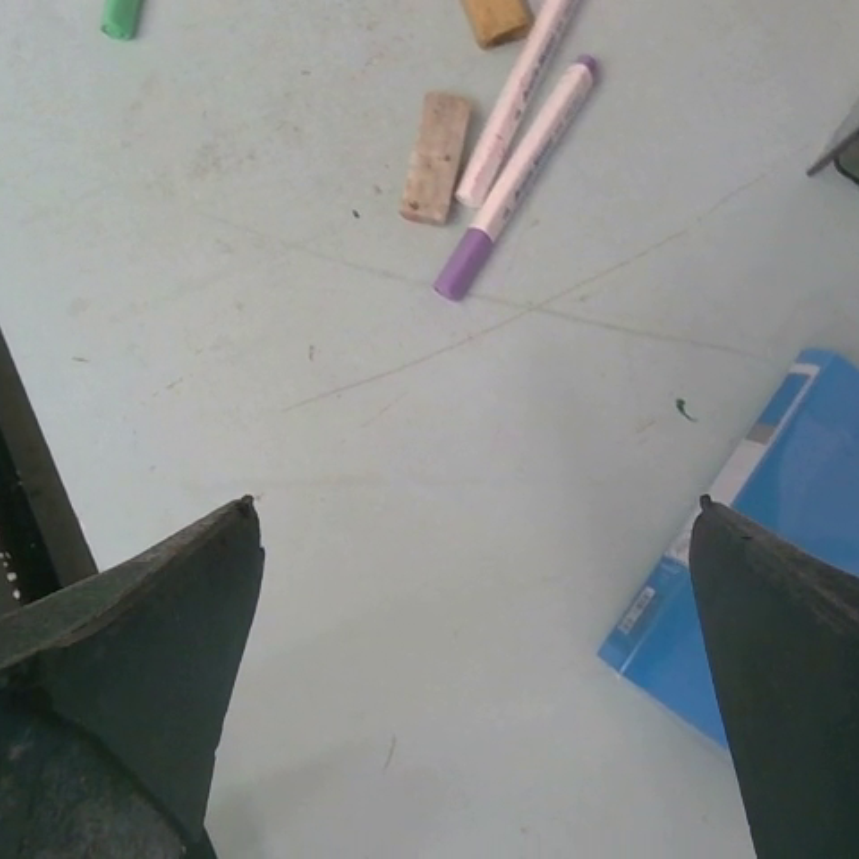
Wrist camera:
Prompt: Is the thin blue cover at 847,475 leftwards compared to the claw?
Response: no

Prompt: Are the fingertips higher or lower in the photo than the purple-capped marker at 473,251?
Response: lower

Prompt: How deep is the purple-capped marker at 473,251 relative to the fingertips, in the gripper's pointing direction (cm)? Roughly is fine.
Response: 18 centimeters

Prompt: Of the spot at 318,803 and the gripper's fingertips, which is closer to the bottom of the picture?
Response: the spot at 318,803

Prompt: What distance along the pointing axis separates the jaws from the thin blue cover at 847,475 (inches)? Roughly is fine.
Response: 4 inches

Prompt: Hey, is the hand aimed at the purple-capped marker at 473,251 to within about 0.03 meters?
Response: no

